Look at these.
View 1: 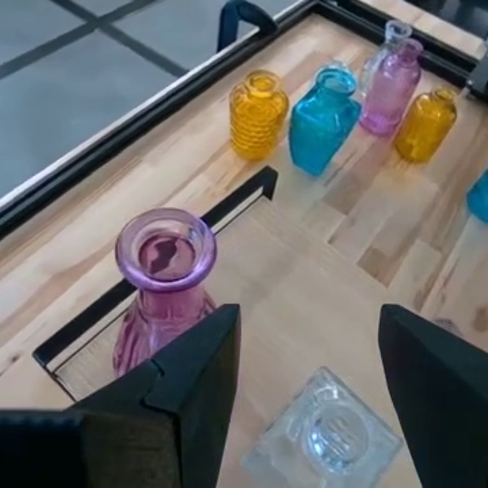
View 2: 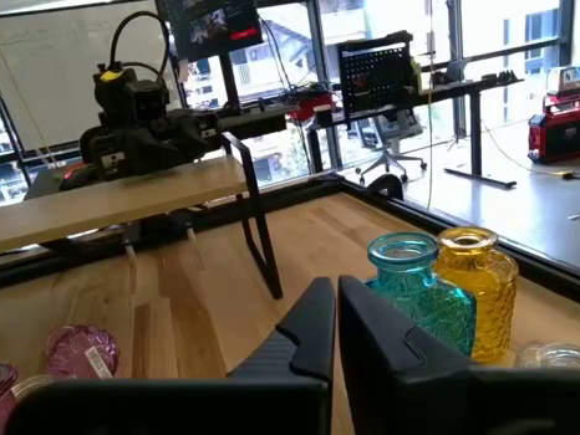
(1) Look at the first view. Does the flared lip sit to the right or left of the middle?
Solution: left
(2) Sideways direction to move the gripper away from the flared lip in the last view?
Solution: left
